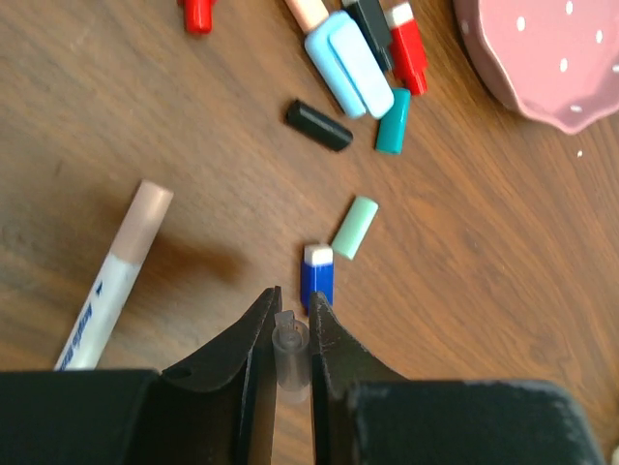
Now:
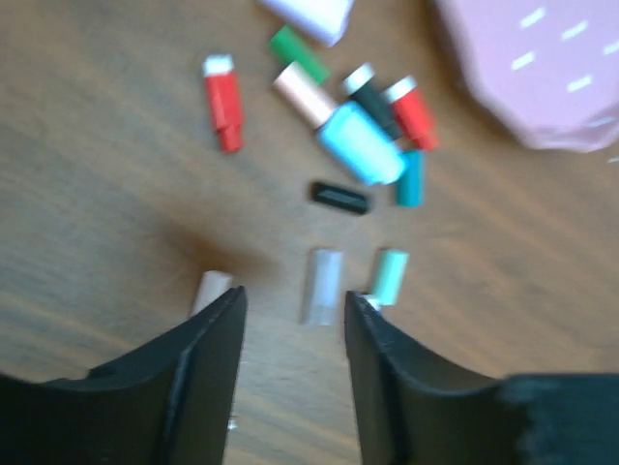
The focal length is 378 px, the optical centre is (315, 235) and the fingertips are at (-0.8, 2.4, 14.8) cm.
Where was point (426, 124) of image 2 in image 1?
[417, 62]
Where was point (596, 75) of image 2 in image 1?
[583, 59]
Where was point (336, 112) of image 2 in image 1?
[327, 19]
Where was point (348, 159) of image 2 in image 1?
[333, 79]
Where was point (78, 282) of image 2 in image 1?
out of view
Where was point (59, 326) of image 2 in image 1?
out of view
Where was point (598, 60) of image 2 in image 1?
[587, 45]
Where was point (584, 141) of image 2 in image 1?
[564, 124]
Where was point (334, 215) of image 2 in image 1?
[307, 145]
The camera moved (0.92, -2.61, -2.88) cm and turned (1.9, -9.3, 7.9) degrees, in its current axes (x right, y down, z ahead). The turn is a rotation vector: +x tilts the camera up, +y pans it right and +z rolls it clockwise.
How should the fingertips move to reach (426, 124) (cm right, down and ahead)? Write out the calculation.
In image 1: (417, 62)
Lens distortion: small
Corrected for the turn = (417, 62) rotated by (-1.9, 9.3, -7.9) degrees = (458, 51)
Disparity in y = 51 − 124 = -73 px
Pixels from centre = 51 − 235 = -184 px
Depth = (focal length × move down − pixels from centre × move ahead) / disparity = (378 × (-2.61) − (-184) × (-2.88)) / (-73) = (-986.58 − 529.92) / (-73) = -1516.5 / (-73) = 20.8 cm
Right of the camera = (x − centre x) × depth / focal length = (426 − 315) × 20.8 / 378 = 6.1 cm
Down from the camera = (y − centre y) × depth / focal length = (124 − 235) × 20.8 / 378 = -6.1 cm
From the fingertips = (right, down, depth) − fingertips = (6.1, -6.1, 20.8) − (-0.8, 2.4, 14.8) = (6.9, -8.5, 6.0) cm
Would closing now pinch that exact spot? no
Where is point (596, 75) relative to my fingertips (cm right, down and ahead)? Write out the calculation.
In image 1: (583, 59)
Lens distortion: small
Corrected for the turn = (583, 59) rotated by (-1.9, 9.3, -7.9) degrees = (651, 8)
Disparity in y = 8 − 75 = -67 px
Pixels from centre = 8 − 235 = -227 px
Depth = (focal length × move down − pixels from centre × move ahead) / disparity = (378 × (-2.61) − (-227) × (-2.88)) / (-67) = (-986.58 − 653.76) / (-67) = -1640.34 / (-67) = 24.5 cm
Right of the camera ≈ 18.4 cm
Down from the camera ≈ -10.5 cm
From the fingertips = (right, down, depth) − fingertips = (18.4, -10.5, 24.5) − (-0.8, 2.4, 14.8) = (19.2, -12.9, 9.7) cm
Would closing now pinch that exact spot? no
